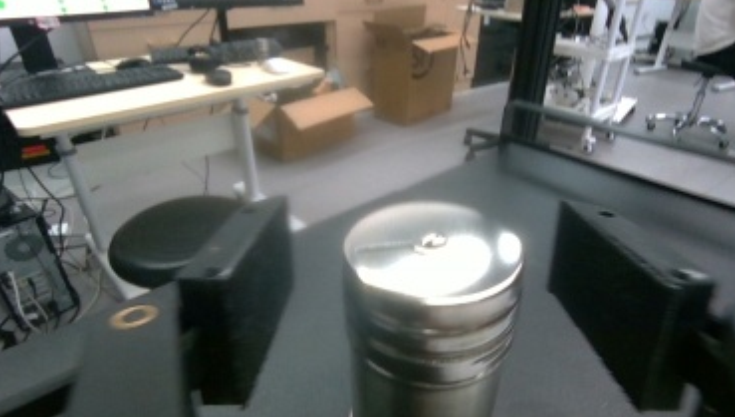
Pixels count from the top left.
1. which one is more distant the keyboard @ (84, 84) or the black stool @ (170, 236)
The keyboard is more distant.
2. Camera-wise, the surface at (443, 408) or the surface at (498, 406), which is closer?
It looks like the surface at (443, 408) is nearer.
3. I'd like the distance from the camera to the shiny metal can @ (431, 324). Round it.
Somewhere near 8 cm.
4. Let me know the depth of the surface at (2, 104). Round it.
Somewhere near 100 cm.
5. Range to the surface at (206, 78)? Round it.
About 121 cm from the camera.
6. Camera-to-surface at (496, 112) range? Round it.
That's 296 cm.
